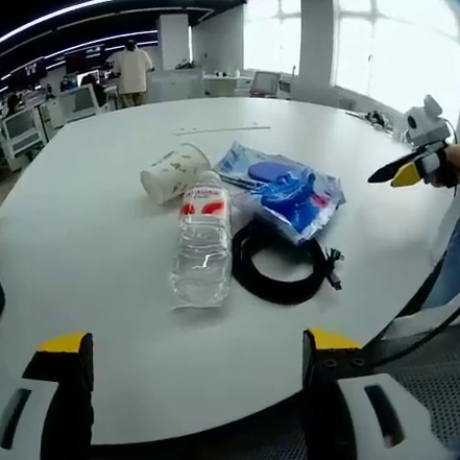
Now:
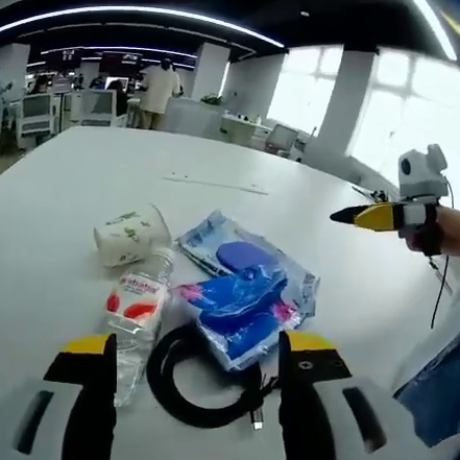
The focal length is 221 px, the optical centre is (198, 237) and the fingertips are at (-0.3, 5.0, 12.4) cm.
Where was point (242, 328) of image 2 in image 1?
[295, 210]
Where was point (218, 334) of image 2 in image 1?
[280, 213]
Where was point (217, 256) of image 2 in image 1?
[249, 175]
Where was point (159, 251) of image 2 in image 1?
[206, 174]
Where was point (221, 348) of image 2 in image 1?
[288, 222]
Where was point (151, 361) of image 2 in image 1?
[231, 258]
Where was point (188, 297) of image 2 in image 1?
[245, 194]
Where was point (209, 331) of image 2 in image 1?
[273, 211]
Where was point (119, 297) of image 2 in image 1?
[192, 204]
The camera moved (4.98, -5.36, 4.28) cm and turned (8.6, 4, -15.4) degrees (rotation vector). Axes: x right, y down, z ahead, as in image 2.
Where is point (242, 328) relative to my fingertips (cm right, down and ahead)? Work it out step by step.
In image 1: (295, 210)
Lens distortion: too large to triangulate
Depth ≈ 20.1 cm
Right of the camera ≈ 4.4 cm
Down from the camera ≈ 8.9 cm
From the fingertips = (right, down, depth) − fingertips = (4.4, 8.9, 20.1) − (-0.3, 5.0, 12.4) = (4.7, 3.9, 7.7) cm
Is that point where the fingertips would close? no
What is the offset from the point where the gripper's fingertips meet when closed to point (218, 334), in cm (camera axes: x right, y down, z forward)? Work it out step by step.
In image 1: (280, 213)
Lens distortion: too large to triangulate
Depth ≈ 17.7 cm
Right of the camera ≈ 1.8 cm
Down from the camera ≈ 8.4 cm
From the fingertips = (right, down, depth) − fingertips = (1.8, 8.4, 17.7) − (-0.3, 5.0, 12.4) = (2.1, 3.4, 5.3) cm
Is that point where the fingertips would close? no
